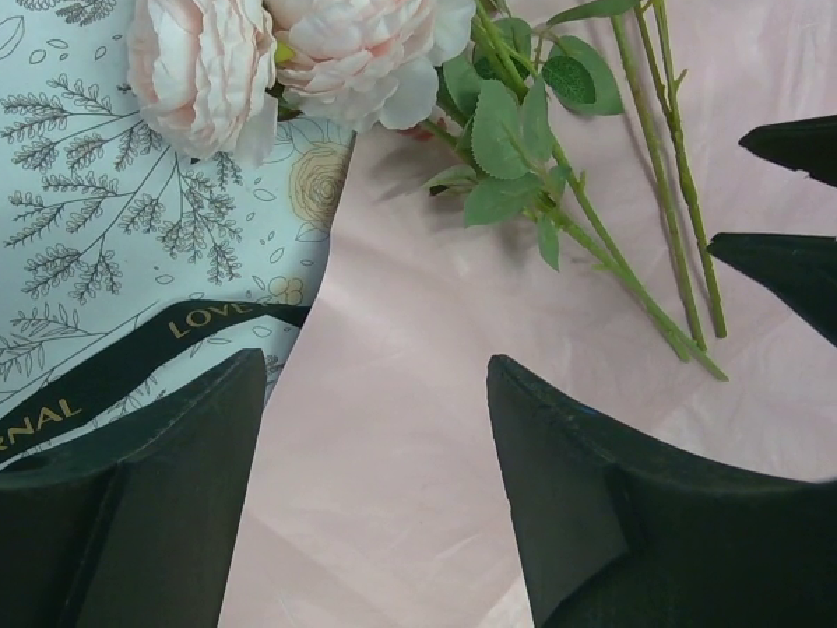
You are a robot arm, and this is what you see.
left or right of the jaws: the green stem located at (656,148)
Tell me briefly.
In this image, the green stem located at (656,148) sits on the gripper's right.
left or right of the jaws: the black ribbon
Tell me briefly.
In this image, the black ribbon sits on the gripper's left.
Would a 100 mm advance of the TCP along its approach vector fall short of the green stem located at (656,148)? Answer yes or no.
yes
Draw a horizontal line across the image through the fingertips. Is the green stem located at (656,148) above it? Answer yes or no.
Yes.
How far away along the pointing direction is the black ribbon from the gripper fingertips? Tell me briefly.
Looking down the gripper's axis, the fingertips are behind the black ribbon by 32 mm.
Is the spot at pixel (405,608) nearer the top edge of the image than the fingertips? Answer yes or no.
No.
